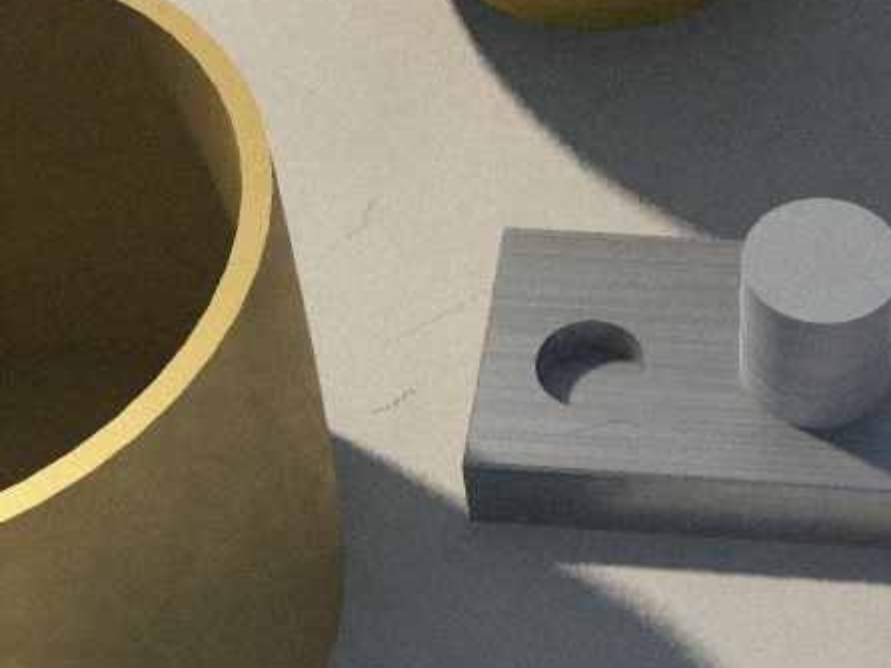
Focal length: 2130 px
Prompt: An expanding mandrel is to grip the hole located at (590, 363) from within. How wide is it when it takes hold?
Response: 15 millimeters.

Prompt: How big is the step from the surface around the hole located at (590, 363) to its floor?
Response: 6 millimeters.

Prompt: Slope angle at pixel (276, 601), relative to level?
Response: 88°.

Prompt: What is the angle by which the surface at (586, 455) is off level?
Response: 0°.

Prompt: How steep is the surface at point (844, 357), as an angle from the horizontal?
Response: 90°.

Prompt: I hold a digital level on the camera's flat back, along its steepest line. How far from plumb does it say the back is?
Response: 52°.

